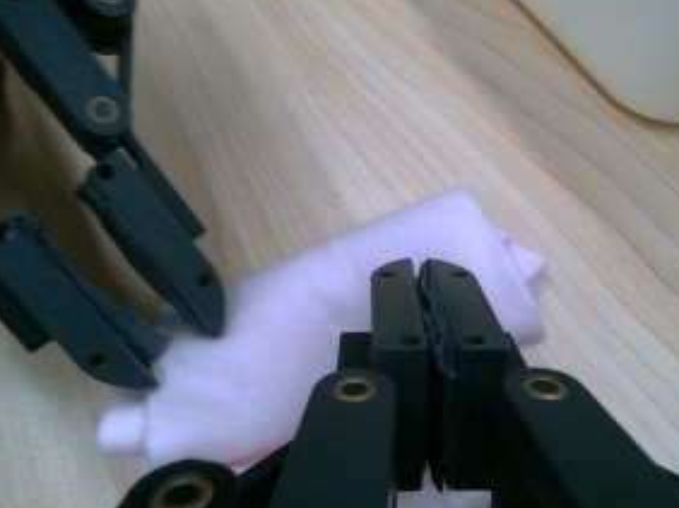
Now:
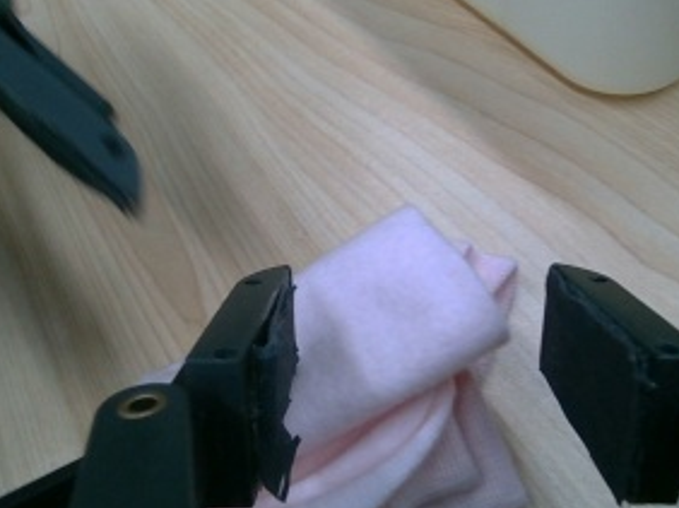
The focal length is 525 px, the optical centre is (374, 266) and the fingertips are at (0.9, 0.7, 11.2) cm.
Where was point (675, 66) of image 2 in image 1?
out of view
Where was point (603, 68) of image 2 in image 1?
[645, 92]
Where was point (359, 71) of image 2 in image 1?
[406, 45]
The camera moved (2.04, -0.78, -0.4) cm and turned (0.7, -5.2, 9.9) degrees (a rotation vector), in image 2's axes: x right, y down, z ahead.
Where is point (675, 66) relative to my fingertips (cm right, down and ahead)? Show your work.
Match in image 1: out of view, so can't triangulate
Depth by eye ≈ 16.4 cm
Right of the camera = (x − centre x) × depth / focal length = (675 − 374) × 16.4 / 525 = 9.4 cm
Down from the camera = (y − centre y) × depth / focal length = (66 − 266) × 16.4 / 525 = -6.2 cm
From the fingertips = (right, down, depth) − fingertips = (9.4, -6.2, 16.4) − (0.9, 0.7, 11.2) = (8.5, -6.9, 5.2) cm
Would the fingertips close on that exact spot? no
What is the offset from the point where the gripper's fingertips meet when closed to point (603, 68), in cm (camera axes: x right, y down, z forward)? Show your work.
Match in image 1: (645, 92)
Lens distortion: small
Corrected for the turn = (645, 92) rotated by (-0.7, 5.2, -9.9) degrees = (671, 40)
Parallax in x = 671 − 603 = 68 px
Pixels from centre = 671 − 374 = 297 px
Depth = (focal length × move right − pixels from centre × move ahead) / parallax = (525 × 2.04 − 297 × (-0.4)) / 68 = (1071 − (-118.8)) / 68 = 1189.8 / 68 = 17.5 cm
Right of the camera = (x − centre x) × depth / focal length = (603 − 374) × 17.5 / 525 = 7.6 cm
Down from the camera = (y − centre y) × depth / focal length = (68 − 266) × 17.5 / 525 = -6.6 cm
From the fingertips = (right, down, depth) − fingertips = (7.6, -6.6, 17.5) − (0.9, 0.7, 11.2) = (6.7, -7.3, 6.3) cm
Would the fingertips close on that exact spot? no
